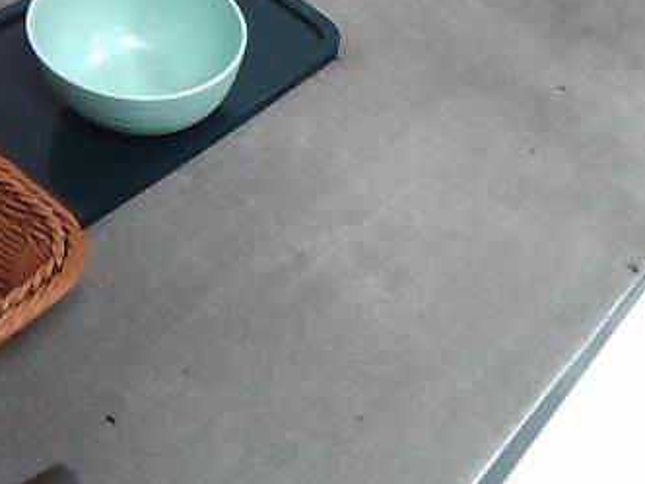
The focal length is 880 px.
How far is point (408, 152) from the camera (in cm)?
57.3
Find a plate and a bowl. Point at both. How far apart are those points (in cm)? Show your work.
Plate: at (269, 22), depth ≈ 61.5 cm
Bowl: at (136, 39), depth ≈ 55.9 cm
Difference in the image plane ≈ 7.9 cm
Depth difference = 61.5 - 55.9 = 5.6 cm
Total distance = √(difference in the image plane² + depth difference²) = √(7.9² + 5.6²) = 9.7 cm
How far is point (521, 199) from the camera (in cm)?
56.9
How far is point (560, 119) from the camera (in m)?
0.622
